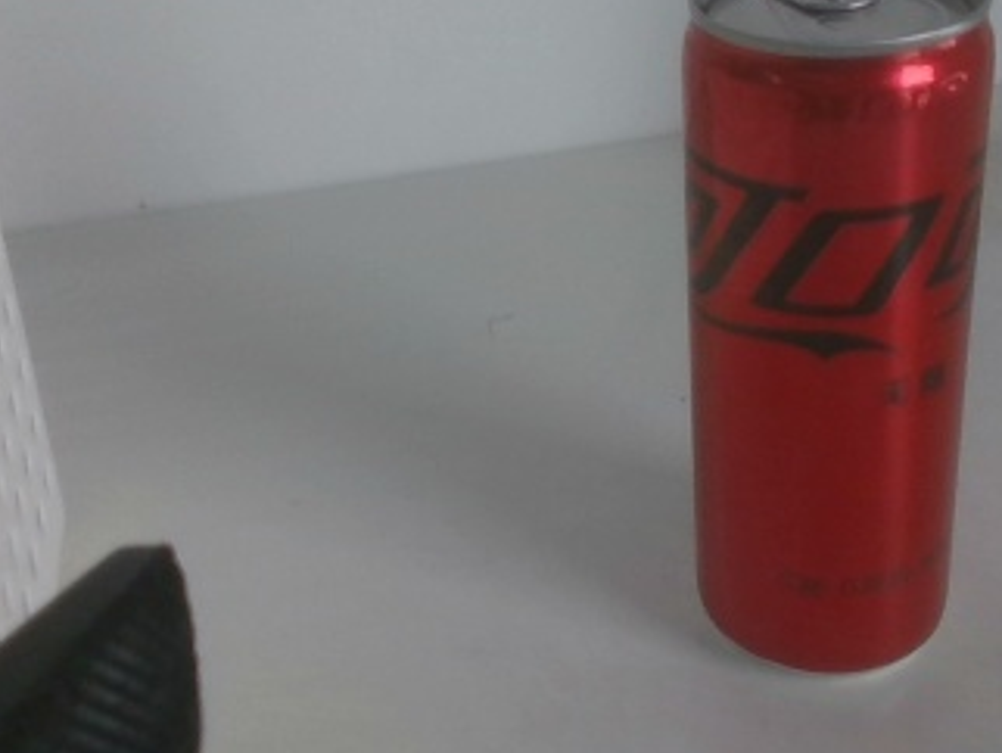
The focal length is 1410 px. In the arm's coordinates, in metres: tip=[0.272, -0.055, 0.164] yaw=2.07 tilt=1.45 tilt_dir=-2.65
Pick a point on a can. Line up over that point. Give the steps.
Can: pixel (835, 303)
Where the gripper would land: below the picture
Offset right in the picture ≈ 0.040 m
Offset up in the picture ≈ 0.130 m
Picture right, in the arm's axes = (cos(yaw), sin(yaw)) = (cos(2.07), sin(2.07)) = (-0.479, 0.878)
Picture up, in the arm's axes = (-sin(yaw), cos(yaw)) = (-0.878, -0.479)
Move = offset right × picture right + offset up × picture up = 0.040 × (-0.479, 0.878) + 0.130 × (-0.878, -0.479) = (-0.133, -0.027) m
Goal = tip + move = (0.272, -0.055) + (-0.133, -0.027) = (0.139, -0.082) m
Distance to move = √((-0.133)² + (-0.027)²) = 0.136 m
Already lined up (within 0.02 m)? 0.136 ≥ 0.02, so no
